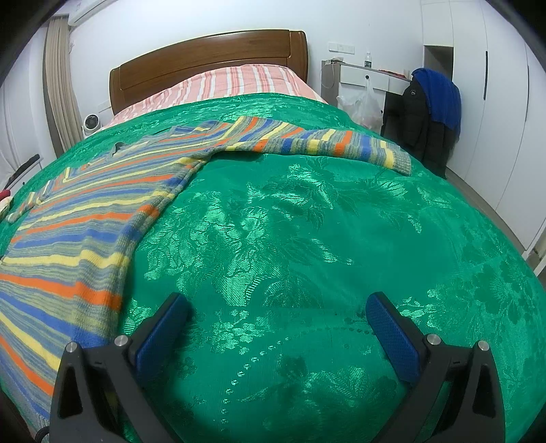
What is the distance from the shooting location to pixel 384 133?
1.383 meters

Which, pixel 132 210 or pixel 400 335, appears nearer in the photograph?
pixel 400 335

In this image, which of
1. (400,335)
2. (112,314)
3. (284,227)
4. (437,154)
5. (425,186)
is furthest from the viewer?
(437,154)

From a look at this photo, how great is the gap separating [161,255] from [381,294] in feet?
0.423

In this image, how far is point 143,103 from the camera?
117.0cm

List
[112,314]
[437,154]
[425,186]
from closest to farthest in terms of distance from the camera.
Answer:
[112,314] → [425,186] → [437,154]

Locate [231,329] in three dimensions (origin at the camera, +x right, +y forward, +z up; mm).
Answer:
(-21, 92, -46)

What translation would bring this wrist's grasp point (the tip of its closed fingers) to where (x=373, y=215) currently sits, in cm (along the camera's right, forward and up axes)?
(7.3, 1.6, 5.0)

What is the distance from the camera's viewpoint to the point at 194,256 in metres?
0.121

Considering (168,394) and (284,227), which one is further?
(284,227)

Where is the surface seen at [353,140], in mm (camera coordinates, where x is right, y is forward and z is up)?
(97, 230, 116)

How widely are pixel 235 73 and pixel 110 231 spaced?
144.1cm

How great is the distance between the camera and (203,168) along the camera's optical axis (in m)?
0.206

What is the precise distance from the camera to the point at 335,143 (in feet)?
0.696

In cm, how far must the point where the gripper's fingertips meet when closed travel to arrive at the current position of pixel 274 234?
3.6

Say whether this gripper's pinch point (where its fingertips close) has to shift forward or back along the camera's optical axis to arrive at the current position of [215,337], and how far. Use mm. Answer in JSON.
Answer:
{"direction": "back", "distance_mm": 40}

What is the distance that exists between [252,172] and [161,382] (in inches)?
7.06

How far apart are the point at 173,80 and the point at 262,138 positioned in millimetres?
1642

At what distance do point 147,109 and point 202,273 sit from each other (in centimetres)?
158.8

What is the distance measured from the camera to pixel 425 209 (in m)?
0.149

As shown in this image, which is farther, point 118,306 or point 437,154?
point 437,154

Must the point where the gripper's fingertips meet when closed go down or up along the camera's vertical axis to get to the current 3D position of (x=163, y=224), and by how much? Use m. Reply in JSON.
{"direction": "up", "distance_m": 0.044}

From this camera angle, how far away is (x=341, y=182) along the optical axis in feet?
0.565

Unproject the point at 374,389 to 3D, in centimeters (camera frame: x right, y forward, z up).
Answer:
(4.4, 6.6, -6.9)

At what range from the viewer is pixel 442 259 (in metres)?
0.113

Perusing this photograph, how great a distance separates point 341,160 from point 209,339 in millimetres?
194

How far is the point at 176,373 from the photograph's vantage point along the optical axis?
0.245 feet
